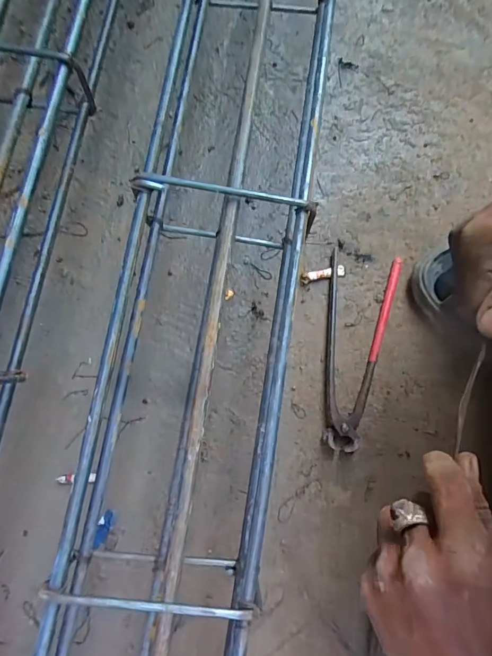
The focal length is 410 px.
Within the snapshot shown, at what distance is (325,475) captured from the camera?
0.409 meters

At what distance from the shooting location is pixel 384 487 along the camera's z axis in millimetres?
406

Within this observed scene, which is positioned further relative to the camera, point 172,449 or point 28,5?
point 28,5

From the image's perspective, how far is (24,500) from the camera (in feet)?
1.315

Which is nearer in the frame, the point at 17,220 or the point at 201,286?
the point at 17,220

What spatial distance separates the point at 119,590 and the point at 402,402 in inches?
12.98

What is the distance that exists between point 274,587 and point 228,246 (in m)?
0.321

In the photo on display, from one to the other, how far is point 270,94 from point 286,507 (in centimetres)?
47.5

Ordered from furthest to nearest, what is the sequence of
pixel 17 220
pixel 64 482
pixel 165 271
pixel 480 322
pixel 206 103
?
pixel 206 103 → pixel 165 271 → pixel 64 482 → pixel 17 220 → pixel 480 322

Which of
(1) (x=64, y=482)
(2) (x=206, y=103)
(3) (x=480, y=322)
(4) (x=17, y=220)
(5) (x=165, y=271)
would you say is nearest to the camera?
(3) (x=480, y=322)

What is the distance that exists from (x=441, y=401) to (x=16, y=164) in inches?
21.27

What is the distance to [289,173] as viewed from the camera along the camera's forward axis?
473mm

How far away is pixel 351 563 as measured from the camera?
0.393m

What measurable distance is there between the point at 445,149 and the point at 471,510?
0.428 meters

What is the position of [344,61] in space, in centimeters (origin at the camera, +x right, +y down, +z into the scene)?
(12.2, -33.0, 50.5)

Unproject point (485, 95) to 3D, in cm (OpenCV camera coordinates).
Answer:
(28.5, -27.8, 48.7)

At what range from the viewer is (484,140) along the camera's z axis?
0.480 m

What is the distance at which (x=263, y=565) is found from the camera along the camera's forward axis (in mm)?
391

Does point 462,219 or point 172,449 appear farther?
point 462,219

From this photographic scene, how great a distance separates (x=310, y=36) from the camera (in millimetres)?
507

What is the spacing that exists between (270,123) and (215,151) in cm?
7.5

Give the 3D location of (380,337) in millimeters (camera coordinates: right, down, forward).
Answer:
(143, 10, 433)

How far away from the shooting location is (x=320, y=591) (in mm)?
389
